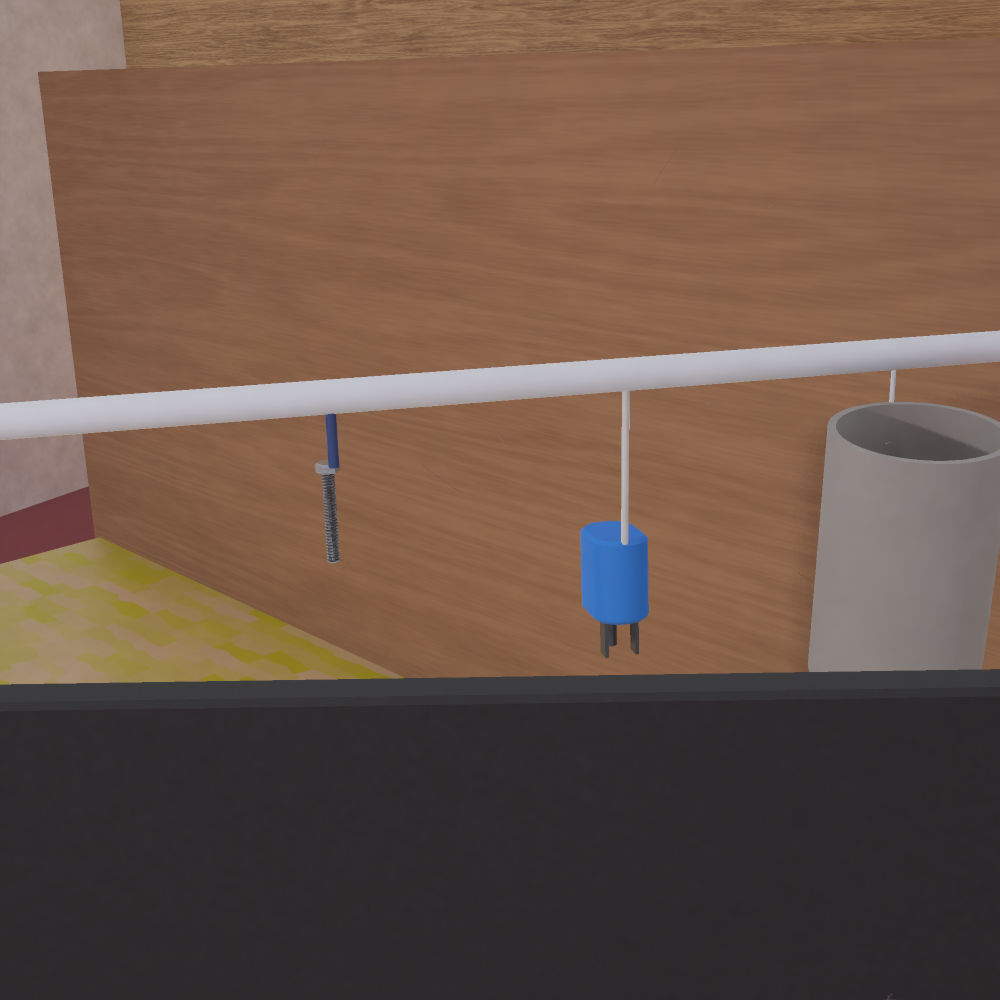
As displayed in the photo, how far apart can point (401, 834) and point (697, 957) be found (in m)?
0.050

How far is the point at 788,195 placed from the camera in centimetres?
78.0

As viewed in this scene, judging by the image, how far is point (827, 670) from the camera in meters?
0.516

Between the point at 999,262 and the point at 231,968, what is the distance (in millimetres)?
610

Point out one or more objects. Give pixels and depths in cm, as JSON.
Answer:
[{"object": "bolt", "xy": [330, 509], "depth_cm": 48.3}, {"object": "mug", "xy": [906, 539], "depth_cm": 47.5}]

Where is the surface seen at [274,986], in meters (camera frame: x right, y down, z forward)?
(-0.036, 0.077, 0.209)

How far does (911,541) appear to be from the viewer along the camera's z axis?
1.557 ft

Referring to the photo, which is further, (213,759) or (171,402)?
(171,402)

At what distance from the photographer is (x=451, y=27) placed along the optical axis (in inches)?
135.15

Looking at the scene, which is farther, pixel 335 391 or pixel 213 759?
pixel 335 391

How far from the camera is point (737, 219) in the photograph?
2.657 feet

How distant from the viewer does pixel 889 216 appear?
737mm

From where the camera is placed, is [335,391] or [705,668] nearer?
[335,391]

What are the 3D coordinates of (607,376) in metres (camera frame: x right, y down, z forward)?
(0.039, -0.045, 0.485)

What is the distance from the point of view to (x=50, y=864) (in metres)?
0.203

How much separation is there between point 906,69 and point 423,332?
448 mm

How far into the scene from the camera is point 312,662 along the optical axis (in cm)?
120.8

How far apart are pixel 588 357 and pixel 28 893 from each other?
0.751m
